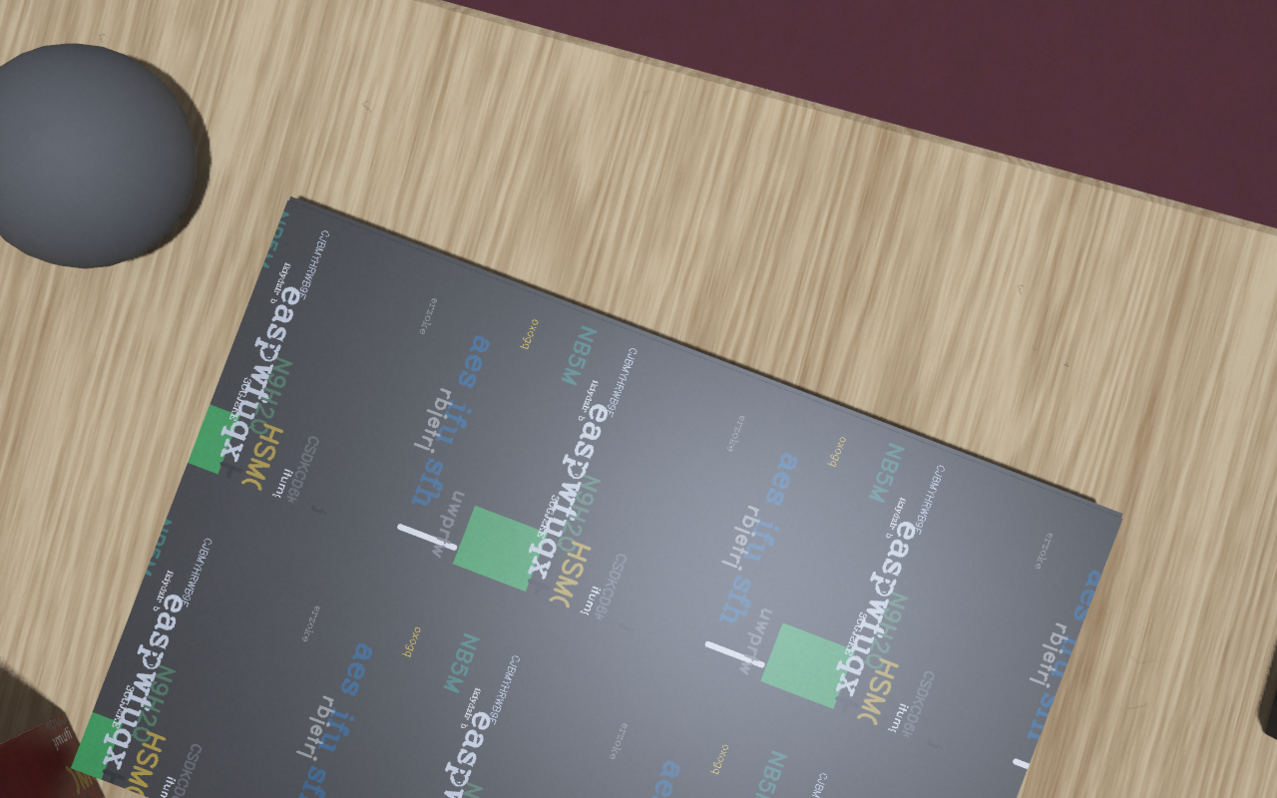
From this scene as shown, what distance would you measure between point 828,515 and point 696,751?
53 millimetres

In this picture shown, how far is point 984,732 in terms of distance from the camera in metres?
0.291

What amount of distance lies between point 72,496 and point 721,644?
0.452ft

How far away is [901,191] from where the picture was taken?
307 mm

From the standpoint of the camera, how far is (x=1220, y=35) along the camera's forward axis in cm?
122.3

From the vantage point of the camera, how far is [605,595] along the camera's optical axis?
0.291 m

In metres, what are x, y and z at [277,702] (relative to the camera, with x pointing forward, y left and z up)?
(0.291, 0.071, -0.060)

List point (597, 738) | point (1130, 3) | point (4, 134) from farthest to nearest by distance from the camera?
point (1130, 3), point (597, 738), point (4, 134)

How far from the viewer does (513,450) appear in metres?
0.291

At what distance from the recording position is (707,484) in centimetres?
29.1

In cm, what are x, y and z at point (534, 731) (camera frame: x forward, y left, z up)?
(29.1, 2.1, -6.5)

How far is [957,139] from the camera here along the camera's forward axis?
1.223 metres

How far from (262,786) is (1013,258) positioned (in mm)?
185

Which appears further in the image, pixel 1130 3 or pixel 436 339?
pixel 1130 3

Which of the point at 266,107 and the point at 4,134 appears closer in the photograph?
the point at 4,134

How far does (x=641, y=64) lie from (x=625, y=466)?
0.277 ft

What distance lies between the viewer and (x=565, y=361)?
0.954 ft

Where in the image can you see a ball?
(90, 156)
